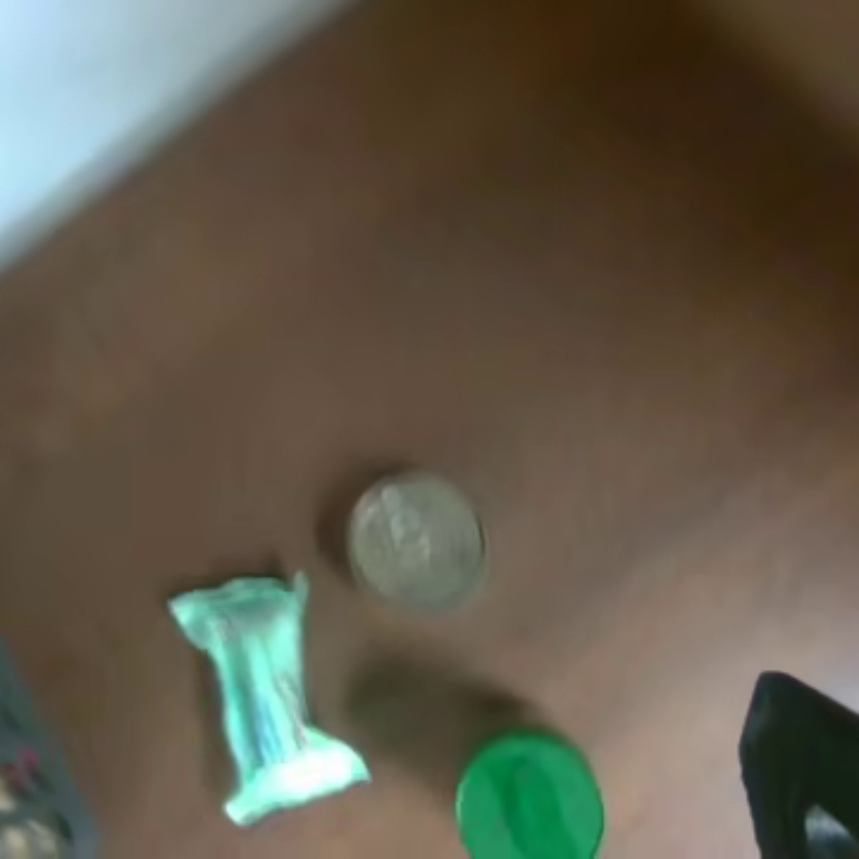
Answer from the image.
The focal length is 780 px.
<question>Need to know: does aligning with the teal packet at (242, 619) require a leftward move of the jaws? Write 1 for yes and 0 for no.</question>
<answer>1</answer>
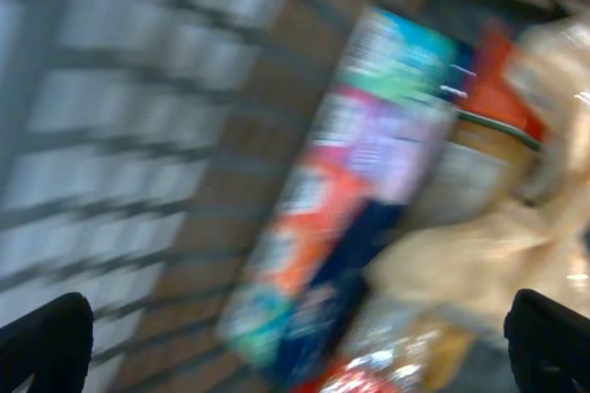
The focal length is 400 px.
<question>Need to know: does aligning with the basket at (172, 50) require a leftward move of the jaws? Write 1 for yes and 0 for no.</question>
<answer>1</answer>
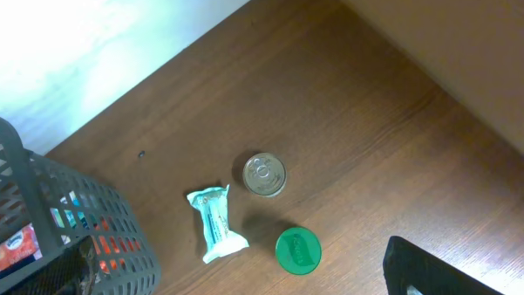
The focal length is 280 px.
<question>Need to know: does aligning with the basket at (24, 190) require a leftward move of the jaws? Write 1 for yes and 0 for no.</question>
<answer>1</answer>
